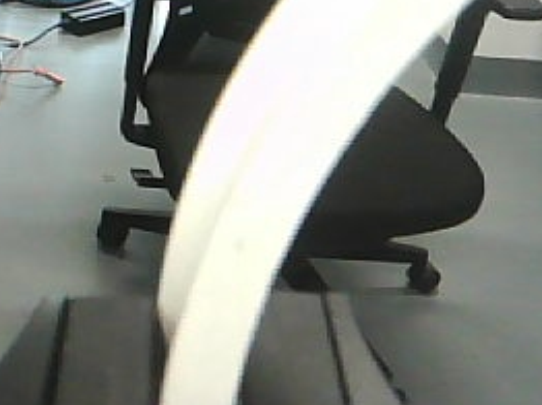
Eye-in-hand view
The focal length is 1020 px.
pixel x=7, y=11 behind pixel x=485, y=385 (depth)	47 inches.
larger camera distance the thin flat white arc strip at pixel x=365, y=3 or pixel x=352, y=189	Pixel x=352, y=189.
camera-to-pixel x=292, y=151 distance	3 inches.
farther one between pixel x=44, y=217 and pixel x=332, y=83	Pixel x=44, y=217.
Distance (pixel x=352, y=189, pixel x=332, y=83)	58 inches.
